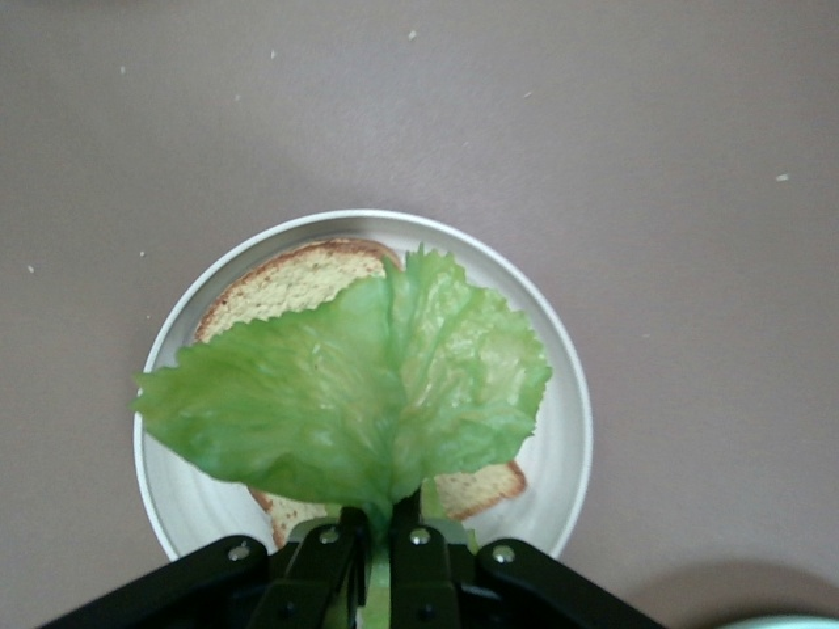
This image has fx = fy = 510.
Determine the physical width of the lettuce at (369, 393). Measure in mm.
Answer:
~54mm
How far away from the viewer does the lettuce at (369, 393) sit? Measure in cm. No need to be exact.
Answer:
~12cm
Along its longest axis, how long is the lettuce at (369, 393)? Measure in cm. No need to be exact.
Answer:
~9cm
